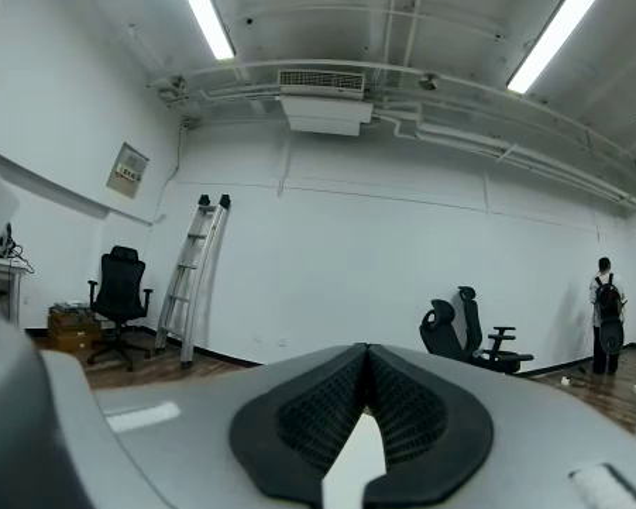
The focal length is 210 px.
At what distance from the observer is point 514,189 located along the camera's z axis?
1629 mm

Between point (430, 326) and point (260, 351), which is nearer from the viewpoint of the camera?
point (430, 326)

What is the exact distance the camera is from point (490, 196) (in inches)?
65.79

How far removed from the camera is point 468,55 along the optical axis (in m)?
1.075

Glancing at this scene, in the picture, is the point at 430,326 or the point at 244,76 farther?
the point at 244,76

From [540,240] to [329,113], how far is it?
2564mm

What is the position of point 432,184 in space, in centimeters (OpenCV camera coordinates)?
(108.2, -69.2, 178.9)

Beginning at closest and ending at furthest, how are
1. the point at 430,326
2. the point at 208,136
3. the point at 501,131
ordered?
the point at 430,326, the point at 501,131, the point at 208,136

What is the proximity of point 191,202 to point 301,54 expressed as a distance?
5.790 feet

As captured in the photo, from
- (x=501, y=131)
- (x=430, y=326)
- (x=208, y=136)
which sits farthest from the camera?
(x=208, y=136)

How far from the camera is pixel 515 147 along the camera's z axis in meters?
1.233

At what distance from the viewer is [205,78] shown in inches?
66.12

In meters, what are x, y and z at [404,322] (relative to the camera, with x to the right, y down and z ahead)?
(0.711, 0.591, 1.670)

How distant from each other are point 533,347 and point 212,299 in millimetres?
3227

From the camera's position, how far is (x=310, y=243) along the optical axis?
188.6 centimetres

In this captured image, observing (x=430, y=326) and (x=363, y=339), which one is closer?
(x=430, y=326)

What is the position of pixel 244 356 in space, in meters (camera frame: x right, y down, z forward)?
(-0.676, 0.892, 1.836)

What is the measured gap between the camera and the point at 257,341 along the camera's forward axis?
183.6 cm

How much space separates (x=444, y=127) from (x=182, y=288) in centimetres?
275.9

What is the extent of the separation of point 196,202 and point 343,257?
1602mm

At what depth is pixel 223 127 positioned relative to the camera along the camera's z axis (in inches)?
87.78

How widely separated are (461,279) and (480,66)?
1.999 meters

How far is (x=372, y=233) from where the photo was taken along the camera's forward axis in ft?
5.960
